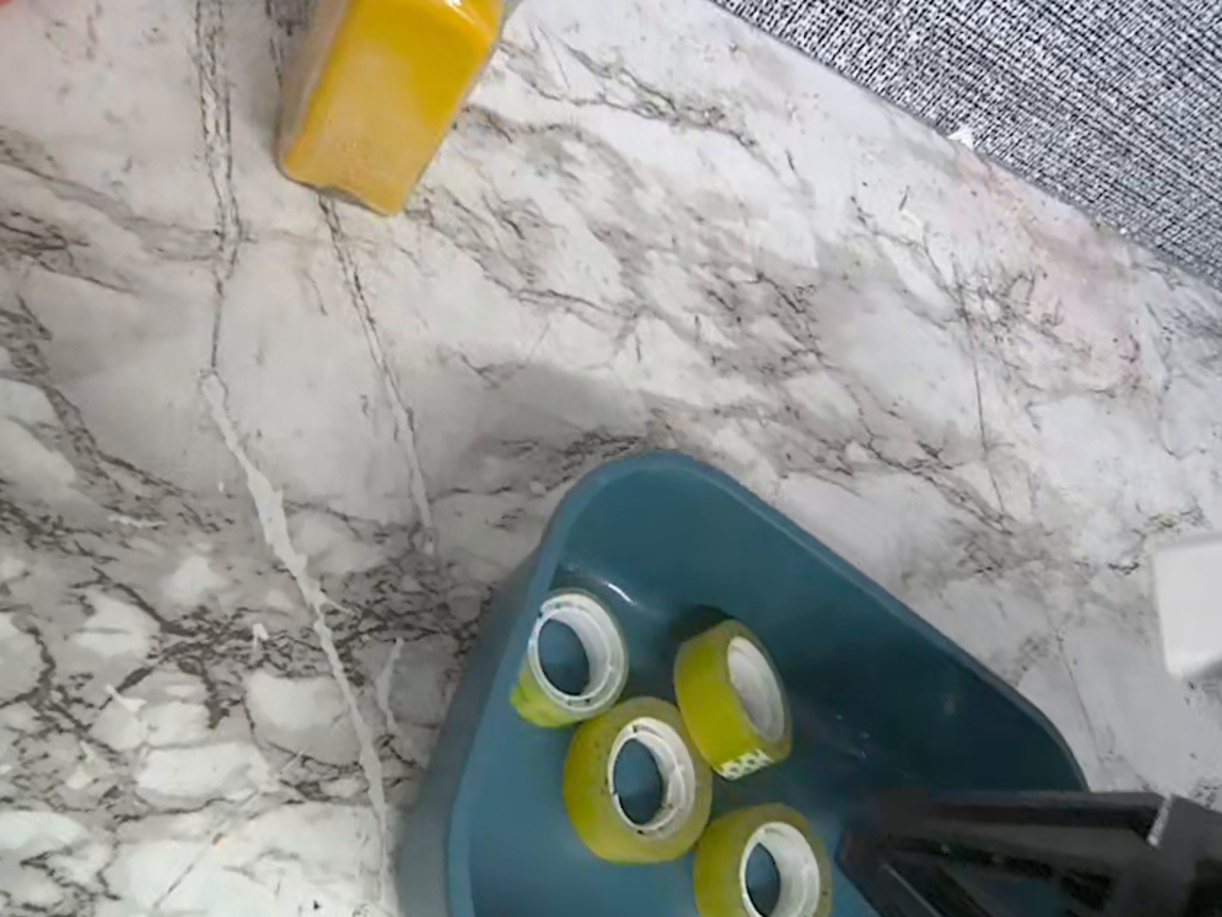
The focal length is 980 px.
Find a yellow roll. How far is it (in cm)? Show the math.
Position in the image: (723, 676)
Edges: (698, 635), (764, 766)
Apparent size = √((764 − 698)² + (766 − 635)²) = 147 px
Actual size ≈ 4.6 cm
Depth = focal length × actual size / apparent size = 980 × 4.6 / 147 = 30.7 cm
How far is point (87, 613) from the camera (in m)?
0.248
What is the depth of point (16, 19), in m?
0.273
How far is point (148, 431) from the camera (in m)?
0.267
